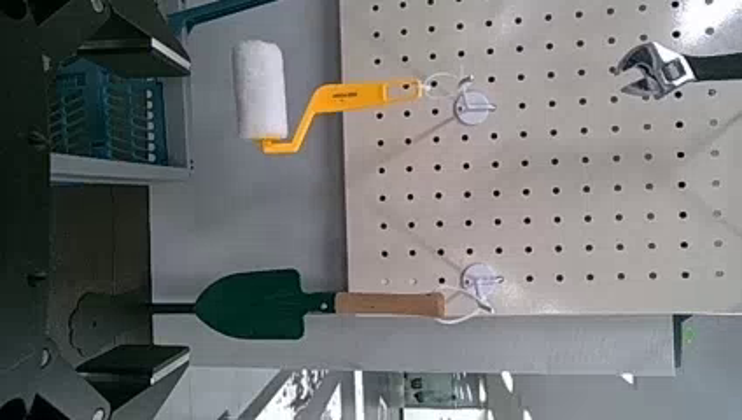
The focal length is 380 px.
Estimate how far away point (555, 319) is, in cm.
40.5
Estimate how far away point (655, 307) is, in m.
0.363
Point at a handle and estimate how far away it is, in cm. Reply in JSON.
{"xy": [424, 305], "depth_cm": 30.5}
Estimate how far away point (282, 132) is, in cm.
31.8
